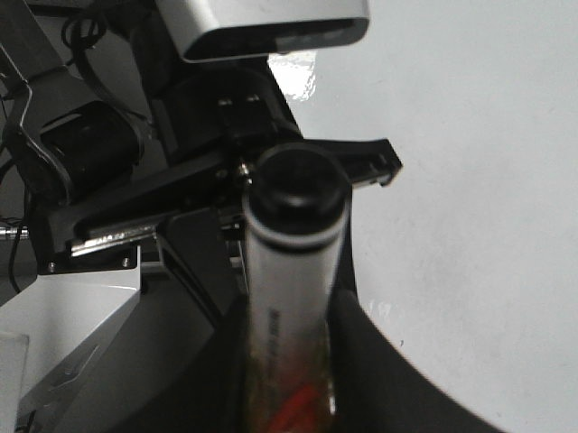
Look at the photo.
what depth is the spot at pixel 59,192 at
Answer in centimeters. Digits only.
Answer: 36.9
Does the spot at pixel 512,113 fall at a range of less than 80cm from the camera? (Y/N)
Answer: Y
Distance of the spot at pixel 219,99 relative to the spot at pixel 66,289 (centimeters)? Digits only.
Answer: 35.0
